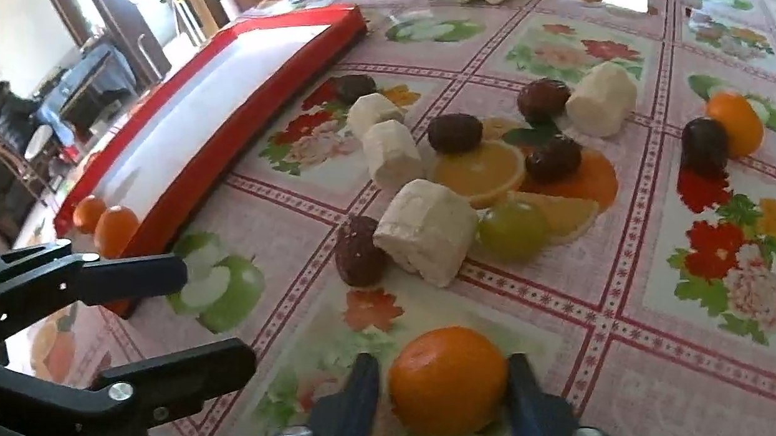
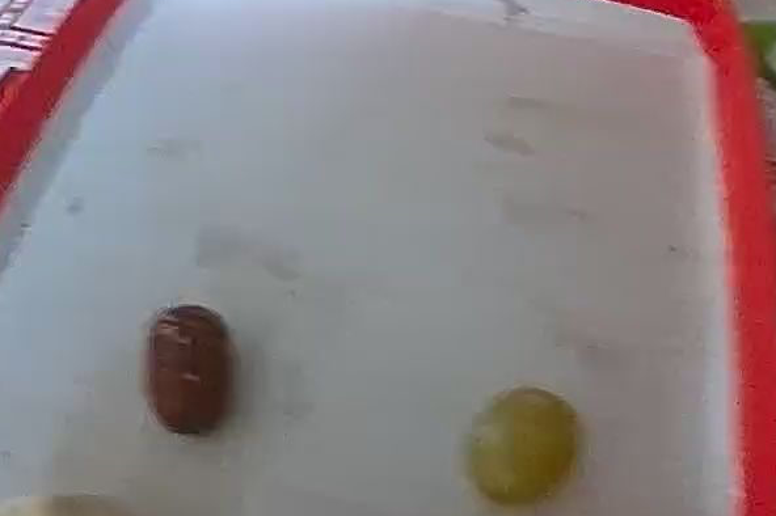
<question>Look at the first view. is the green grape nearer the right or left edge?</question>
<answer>Right.</answer>
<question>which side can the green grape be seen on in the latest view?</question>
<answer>Right.</answer>
